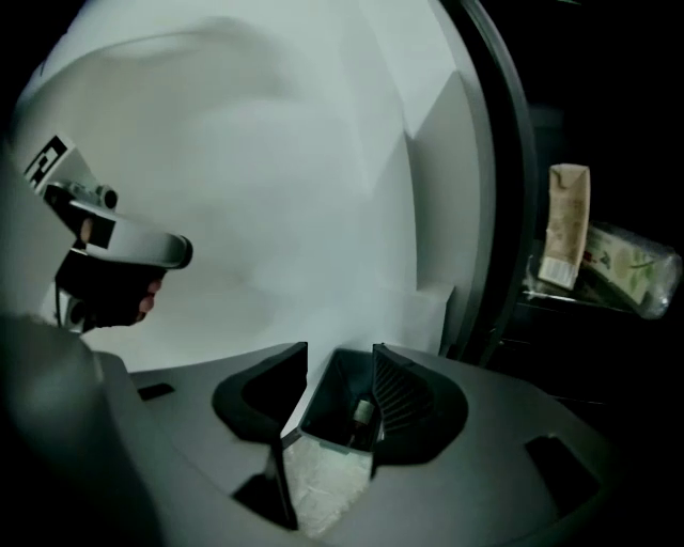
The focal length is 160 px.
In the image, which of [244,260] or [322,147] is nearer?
[244,260]

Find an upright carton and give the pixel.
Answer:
(566, 224)

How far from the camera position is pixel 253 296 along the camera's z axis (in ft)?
0.987

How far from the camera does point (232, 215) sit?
0.830 feet

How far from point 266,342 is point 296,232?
0.259 meters

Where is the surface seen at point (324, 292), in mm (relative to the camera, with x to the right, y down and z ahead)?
(-46, 65, 430)

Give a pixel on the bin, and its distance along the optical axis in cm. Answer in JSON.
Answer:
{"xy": [326, 402], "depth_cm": 38.7}

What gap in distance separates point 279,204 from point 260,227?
63mm

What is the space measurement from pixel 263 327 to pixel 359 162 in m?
0.525

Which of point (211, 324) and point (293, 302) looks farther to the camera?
point (293, 302)

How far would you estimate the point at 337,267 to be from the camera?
0.450m

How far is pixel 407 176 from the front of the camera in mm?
384

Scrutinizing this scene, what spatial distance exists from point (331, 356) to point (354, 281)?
23.9 centimetres

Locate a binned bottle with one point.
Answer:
(363, 411)

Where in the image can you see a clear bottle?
(631,267)

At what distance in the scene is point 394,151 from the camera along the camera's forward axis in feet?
1.225

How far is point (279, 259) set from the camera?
1.085 ft

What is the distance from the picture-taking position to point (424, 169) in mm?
399

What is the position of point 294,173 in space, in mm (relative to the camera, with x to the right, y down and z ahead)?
(-104, -209, 321)

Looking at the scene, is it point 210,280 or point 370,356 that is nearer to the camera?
point 210,280

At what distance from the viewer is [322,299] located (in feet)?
1.406
